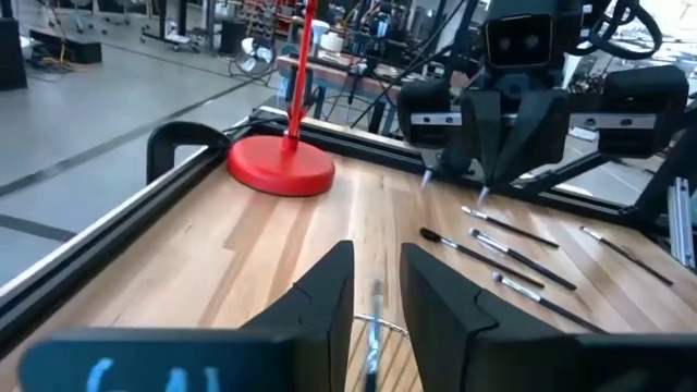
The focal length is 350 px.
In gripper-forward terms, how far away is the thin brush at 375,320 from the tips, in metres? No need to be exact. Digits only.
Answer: 0.15
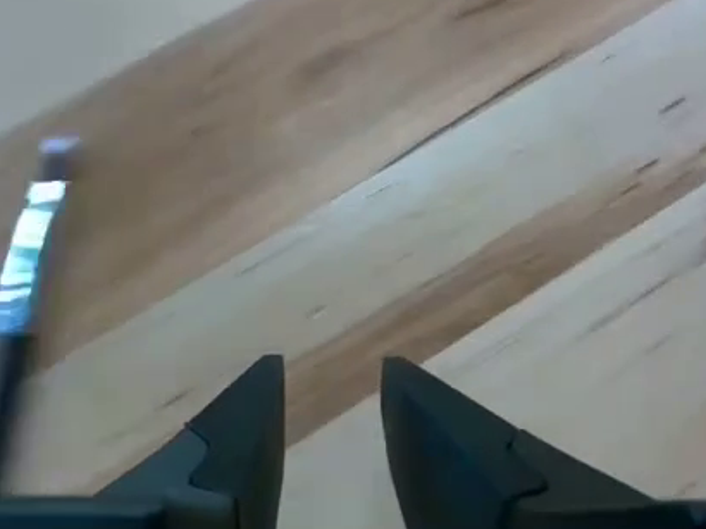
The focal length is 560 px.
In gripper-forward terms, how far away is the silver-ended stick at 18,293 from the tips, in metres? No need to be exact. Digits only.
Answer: 0.01
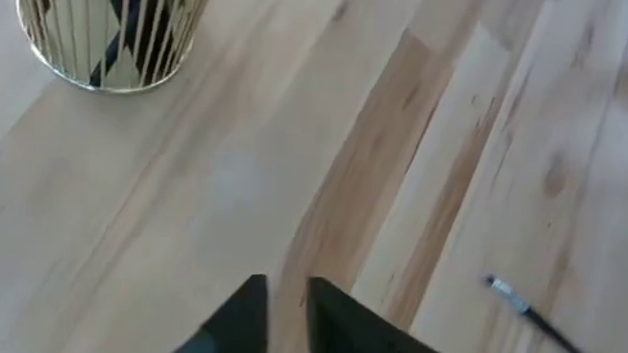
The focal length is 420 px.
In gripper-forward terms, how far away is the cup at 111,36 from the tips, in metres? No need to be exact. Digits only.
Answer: 0.08
